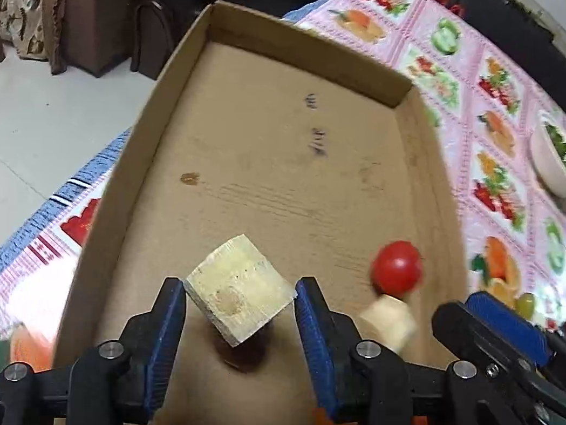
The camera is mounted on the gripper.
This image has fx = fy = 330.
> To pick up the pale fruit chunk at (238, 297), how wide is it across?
2.9 centimeters
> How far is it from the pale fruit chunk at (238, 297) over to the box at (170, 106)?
14.6 centimeters
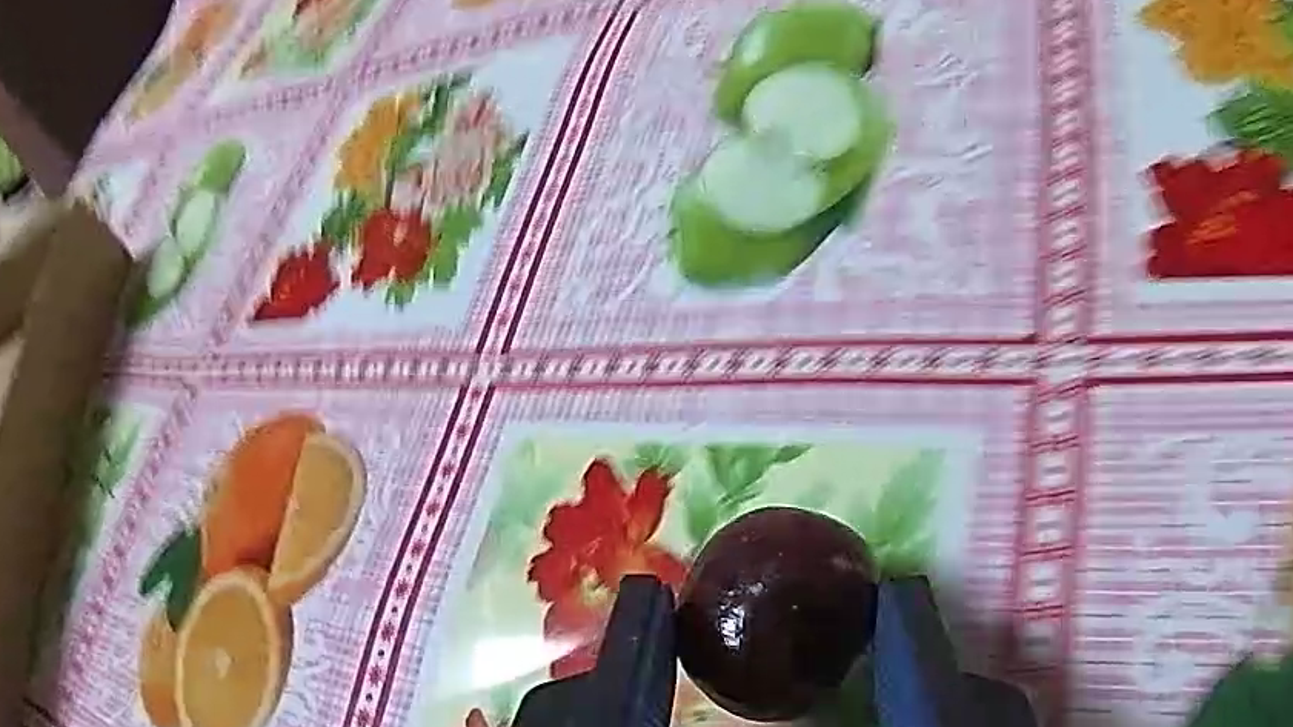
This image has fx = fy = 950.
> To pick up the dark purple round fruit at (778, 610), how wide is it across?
2.6 centimeters
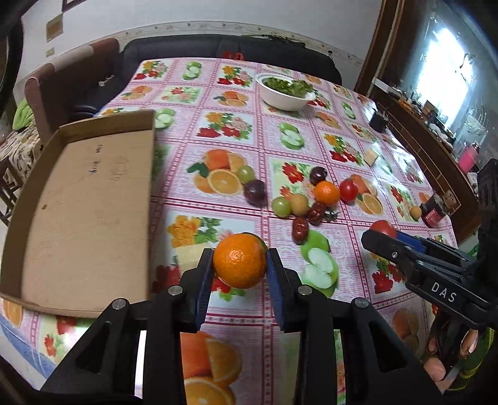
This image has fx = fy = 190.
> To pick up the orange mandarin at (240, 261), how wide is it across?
3.1 centimeters
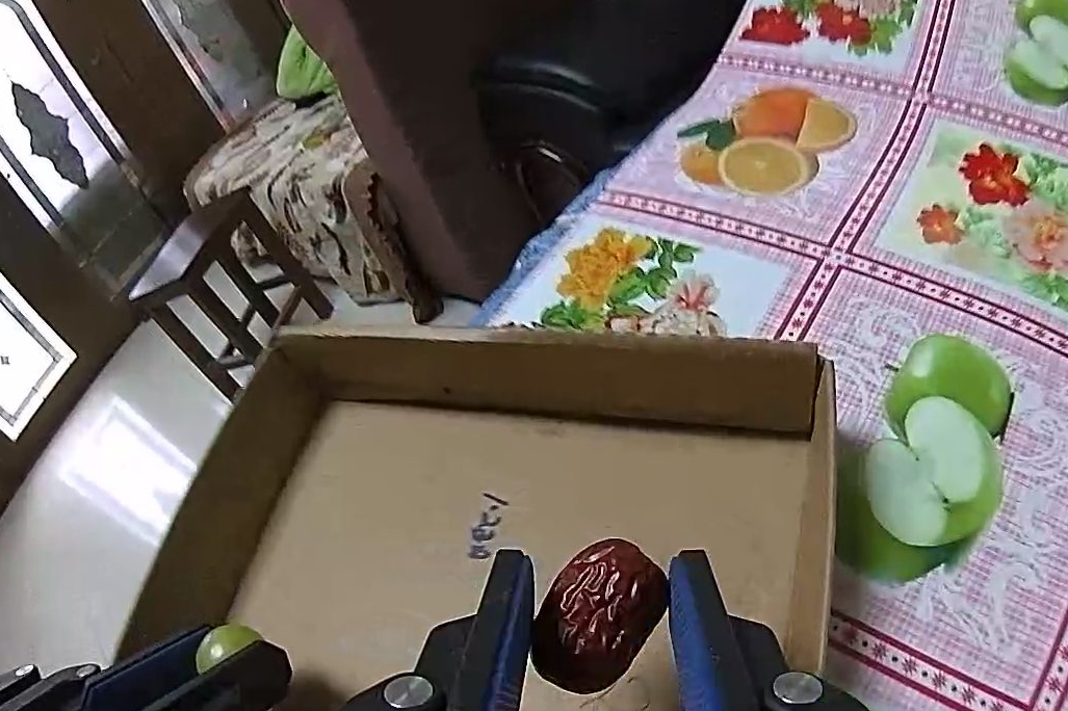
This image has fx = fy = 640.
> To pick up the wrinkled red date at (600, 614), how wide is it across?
2.2 centimeters
